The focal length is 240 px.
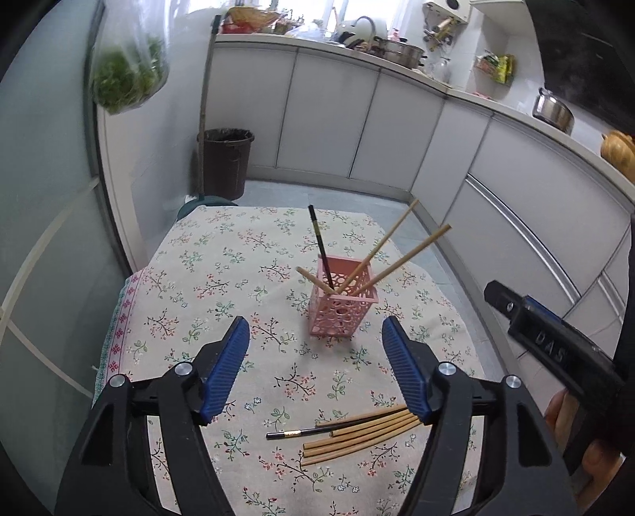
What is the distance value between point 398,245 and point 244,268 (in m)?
0.831

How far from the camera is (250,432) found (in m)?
0.233

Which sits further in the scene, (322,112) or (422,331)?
(322,112)

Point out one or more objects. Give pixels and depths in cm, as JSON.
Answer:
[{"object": "beige tablecloth", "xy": [222, 278], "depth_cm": 40.1}, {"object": "pink lattice holder", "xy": [343, 308], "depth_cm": 31.6}]

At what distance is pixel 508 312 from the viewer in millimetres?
129

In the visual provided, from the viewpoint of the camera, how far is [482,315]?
82.8cm

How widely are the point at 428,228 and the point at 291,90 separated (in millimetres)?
998

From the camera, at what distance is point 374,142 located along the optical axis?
1171mm

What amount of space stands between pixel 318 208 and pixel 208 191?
0.529m

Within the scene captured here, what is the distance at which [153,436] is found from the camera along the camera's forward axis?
0.613 feet

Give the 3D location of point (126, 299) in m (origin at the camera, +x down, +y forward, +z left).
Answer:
(0.068, 0.317, 0.323)

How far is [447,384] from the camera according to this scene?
69 millimetres

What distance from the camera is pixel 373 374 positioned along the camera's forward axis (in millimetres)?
326

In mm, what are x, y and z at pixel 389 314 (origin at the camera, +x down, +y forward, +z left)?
(98, 421, -130)

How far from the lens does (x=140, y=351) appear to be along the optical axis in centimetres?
26.4

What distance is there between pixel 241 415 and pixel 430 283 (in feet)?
1.508

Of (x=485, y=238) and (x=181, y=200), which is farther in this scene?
(x=181, y=200)

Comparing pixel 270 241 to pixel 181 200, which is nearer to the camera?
pixel 270 241
